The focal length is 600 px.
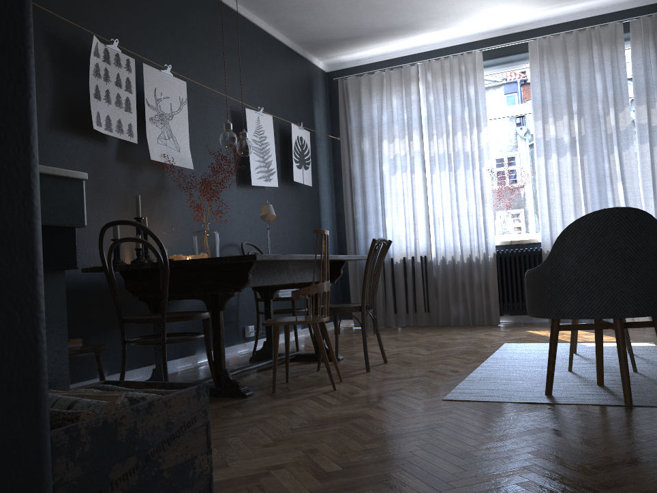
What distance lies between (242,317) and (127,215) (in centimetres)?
151

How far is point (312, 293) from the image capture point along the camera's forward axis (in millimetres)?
3145

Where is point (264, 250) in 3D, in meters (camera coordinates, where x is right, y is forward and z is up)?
(-0.57, 5.44, -0.04)

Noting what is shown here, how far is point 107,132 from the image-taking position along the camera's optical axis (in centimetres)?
364

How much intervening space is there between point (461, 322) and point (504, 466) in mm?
4386

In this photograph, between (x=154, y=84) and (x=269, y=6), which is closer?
(x=154, y=84)

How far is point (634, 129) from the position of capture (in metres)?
5.90

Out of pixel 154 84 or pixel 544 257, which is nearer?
pixel 154 84

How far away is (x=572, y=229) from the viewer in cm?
254

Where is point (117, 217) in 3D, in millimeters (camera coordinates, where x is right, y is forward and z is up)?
(-1327, 3802, 184)

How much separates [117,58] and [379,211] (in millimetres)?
3473

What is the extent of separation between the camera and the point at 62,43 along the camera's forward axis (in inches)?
138

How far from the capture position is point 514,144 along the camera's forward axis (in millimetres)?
6359

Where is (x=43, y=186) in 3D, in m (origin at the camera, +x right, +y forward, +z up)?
(-0.83, 1.76, 0.17)

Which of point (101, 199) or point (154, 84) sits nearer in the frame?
point (101, 199)

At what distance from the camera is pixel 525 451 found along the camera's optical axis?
195cm

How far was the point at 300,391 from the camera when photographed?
3.19 metres

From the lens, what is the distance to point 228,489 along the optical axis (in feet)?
5.74

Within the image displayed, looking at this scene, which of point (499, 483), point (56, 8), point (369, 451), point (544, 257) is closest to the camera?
point (499, 483)

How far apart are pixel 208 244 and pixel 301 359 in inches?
41.3

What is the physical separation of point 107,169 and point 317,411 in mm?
2086

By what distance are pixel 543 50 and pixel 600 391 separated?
13.6ft

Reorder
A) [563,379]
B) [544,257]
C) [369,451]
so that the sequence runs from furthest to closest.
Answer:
[544,257] > [563,379] > [369,451]
